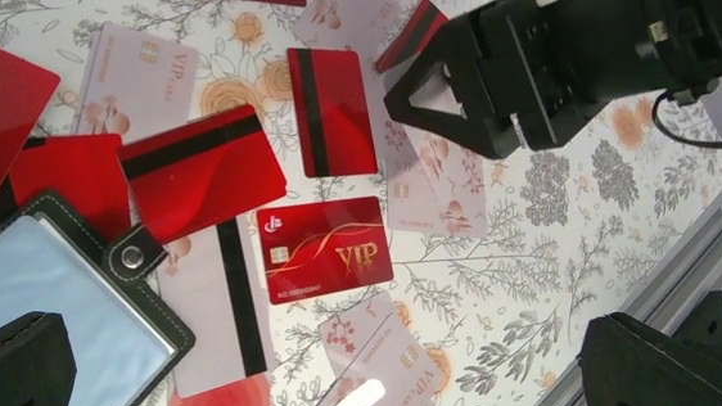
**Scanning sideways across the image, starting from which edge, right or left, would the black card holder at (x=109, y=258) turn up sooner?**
left

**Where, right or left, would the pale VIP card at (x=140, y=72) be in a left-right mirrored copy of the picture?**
right

